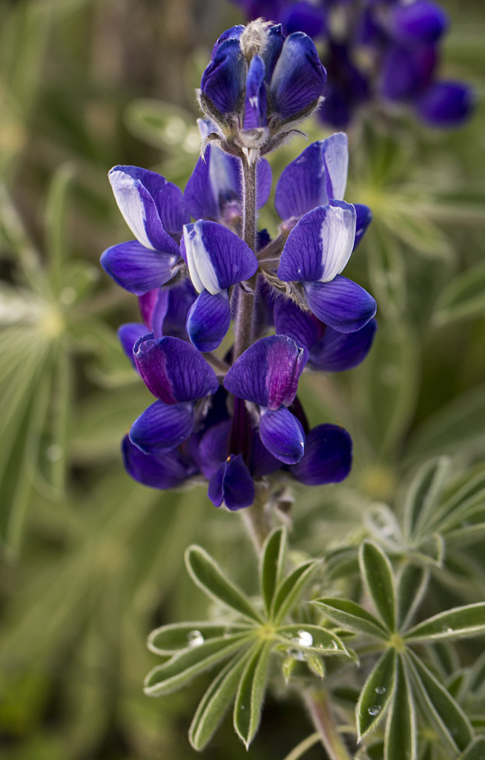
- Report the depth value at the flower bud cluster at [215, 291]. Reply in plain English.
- The range from the camera to the flower bud cluster at [215, 291] is 170 millimeters.
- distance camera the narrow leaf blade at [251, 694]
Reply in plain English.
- The narrow leaf blade at [251, 694] is at a depth of 183 millimeters.
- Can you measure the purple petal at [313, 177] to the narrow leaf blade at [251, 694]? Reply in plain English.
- A straight line from the purple petal at [313, 177] to the narrow leaf blade at [251, 694] would be 85 millimeters long.
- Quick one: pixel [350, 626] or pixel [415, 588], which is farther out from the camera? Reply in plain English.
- Of pixel [415, 588] and pixel [350, 626], the one farther from the camera is pixel [415, 588].
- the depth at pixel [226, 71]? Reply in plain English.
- The distance between the camera and pixel [226, 71] comes out to 165 millimeters.
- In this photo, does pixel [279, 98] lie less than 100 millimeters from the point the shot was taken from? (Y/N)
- N
